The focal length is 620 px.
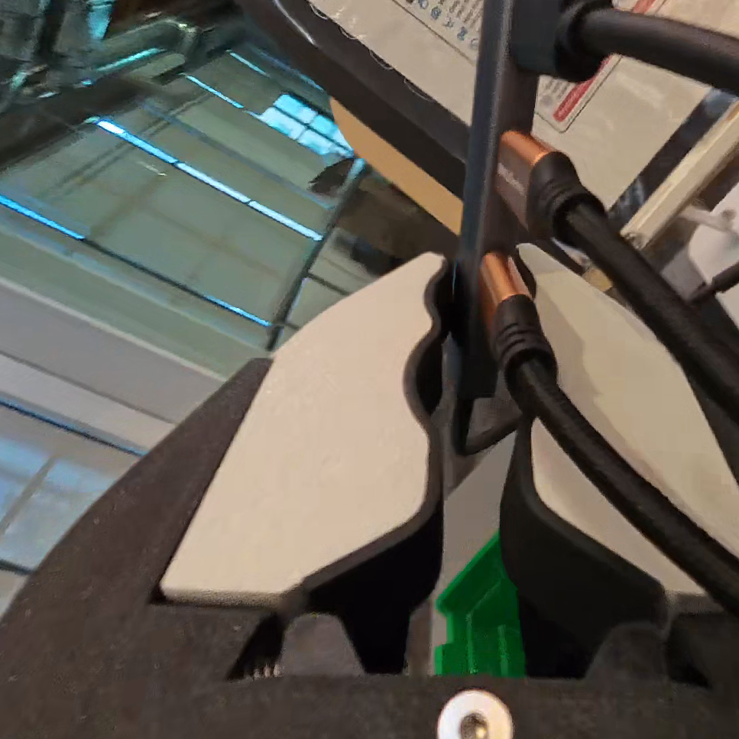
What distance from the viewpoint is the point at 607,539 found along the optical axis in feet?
0.22

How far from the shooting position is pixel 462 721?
0.178 ft

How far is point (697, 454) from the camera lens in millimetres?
74

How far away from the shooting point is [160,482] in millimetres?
83

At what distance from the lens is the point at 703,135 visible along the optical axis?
31.3 cm

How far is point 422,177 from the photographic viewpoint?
15.86 inches

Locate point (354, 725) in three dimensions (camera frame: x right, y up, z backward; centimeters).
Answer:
(0.0, -2.8, -5.4)

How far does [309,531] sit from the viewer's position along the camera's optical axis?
74mm

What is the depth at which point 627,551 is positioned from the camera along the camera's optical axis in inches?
2.59

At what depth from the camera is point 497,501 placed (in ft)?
2.12

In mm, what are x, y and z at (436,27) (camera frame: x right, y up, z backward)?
(43, 210, -353)
